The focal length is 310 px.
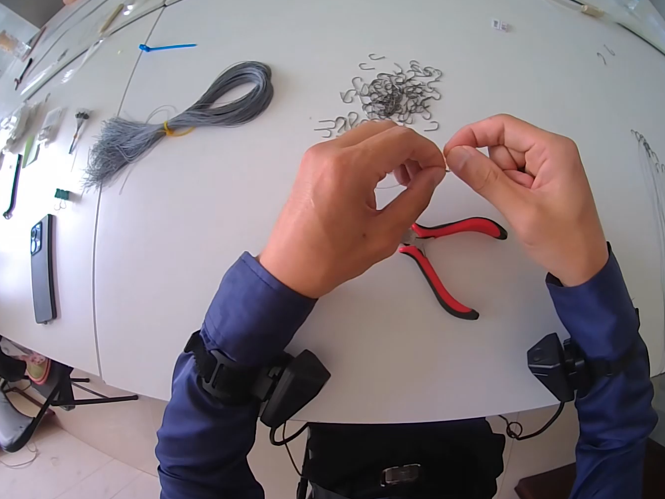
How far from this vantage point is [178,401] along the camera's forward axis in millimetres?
195

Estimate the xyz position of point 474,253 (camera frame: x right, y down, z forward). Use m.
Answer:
(0.117, 0.001, 0.233)

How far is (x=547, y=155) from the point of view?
13.6 centimetres

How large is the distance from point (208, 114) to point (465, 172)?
0.254 metres

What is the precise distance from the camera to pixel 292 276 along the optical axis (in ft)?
0.572

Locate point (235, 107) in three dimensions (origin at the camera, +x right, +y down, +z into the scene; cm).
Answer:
(-9.9, -14.6, 27.5)

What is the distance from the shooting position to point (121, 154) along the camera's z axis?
11.62 inches

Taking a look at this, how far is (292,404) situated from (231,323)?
0.081m

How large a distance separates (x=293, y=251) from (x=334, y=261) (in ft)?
0.078

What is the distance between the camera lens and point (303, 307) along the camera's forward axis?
0.196m

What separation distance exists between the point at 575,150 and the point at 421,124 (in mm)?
153

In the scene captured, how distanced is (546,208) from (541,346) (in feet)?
0.392

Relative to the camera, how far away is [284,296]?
0.588 ft

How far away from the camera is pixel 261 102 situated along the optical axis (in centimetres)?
27.5

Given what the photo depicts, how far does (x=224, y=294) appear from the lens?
0.195m

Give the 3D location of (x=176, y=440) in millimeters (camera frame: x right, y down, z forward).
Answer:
(-127, 146, 182)

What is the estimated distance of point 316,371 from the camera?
208 millimetres
